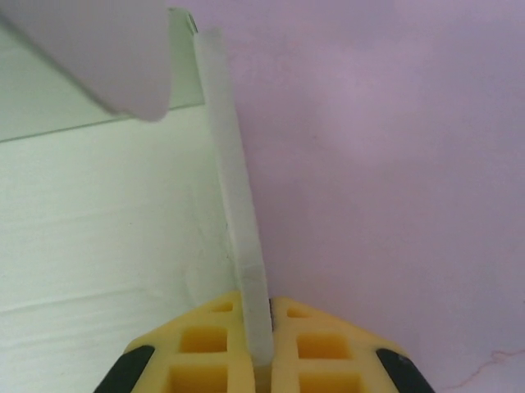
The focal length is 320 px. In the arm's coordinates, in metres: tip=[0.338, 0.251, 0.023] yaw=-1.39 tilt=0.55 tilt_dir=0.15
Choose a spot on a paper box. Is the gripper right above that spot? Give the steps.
Paper box: pixel (128, 227)
Going straight down, the gripper lands at: (265, 306)
Offset right in the image ≈ -0.043 m
Offset up in the image ≈ 0.025 m
Image right, in the arm's axes = (cos(yaw), sin(yaw)) = (cos(-1.39), sin(-1.39)) = (0.180, -0.984)
Image up, in the arm's axes = (-sin(yaw), cos(yaw)) = (0.984, 0.180)
Move = offset right · image right + offset up · image up = -0.043 · (0.180, -0.984) + 0.025 · (0.984, 0.180) = (0.017, 0.047) m
Target = tip + move = (0.338, 0.251) + (0.017, 0.047) = (0.355, 0.298) m
Length of the move = √(0.017² + 0.047²) = 0.050 m
Lined up (within 0.02 m)? 0.050 ≥ 0.02, so no
